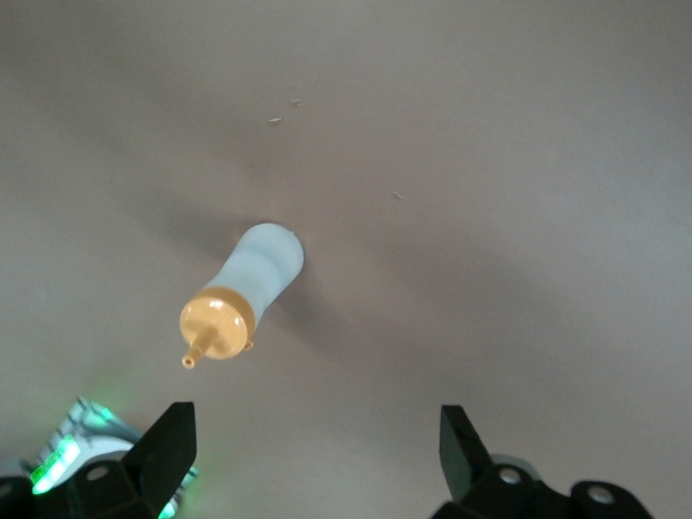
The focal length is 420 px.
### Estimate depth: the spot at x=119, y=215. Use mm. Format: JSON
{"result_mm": 457}

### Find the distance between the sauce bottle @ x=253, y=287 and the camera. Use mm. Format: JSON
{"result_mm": 334}

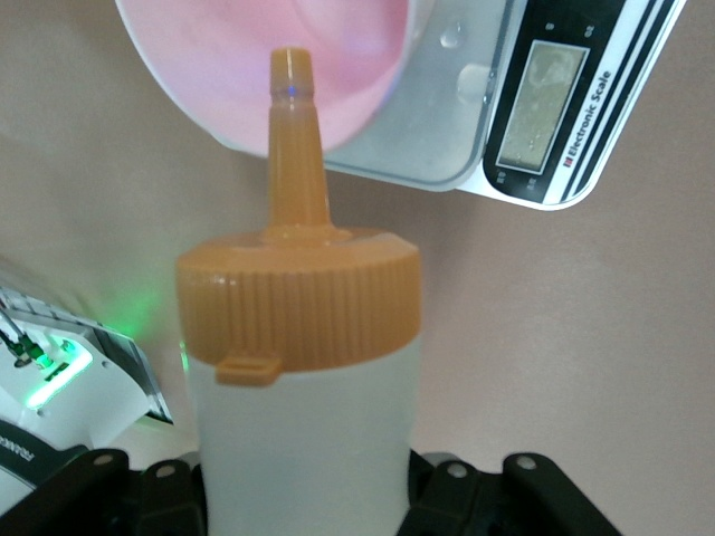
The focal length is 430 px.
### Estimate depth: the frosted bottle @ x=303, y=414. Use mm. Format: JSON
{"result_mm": 80}

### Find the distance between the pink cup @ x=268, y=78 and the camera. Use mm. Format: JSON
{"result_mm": 199}

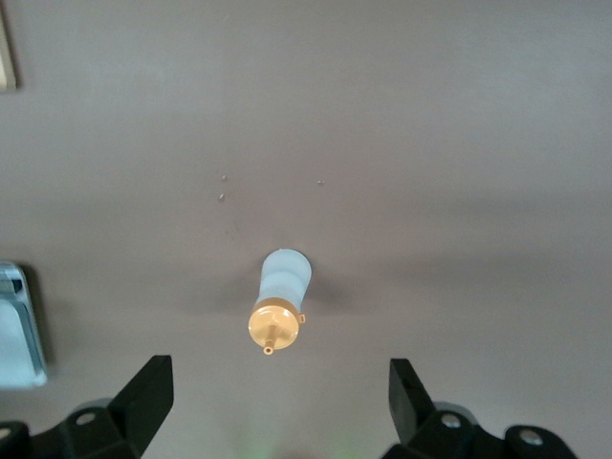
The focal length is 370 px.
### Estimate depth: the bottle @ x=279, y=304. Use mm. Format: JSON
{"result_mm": 385}

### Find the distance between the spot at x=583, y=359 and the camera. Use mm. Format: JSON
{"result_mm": 561}

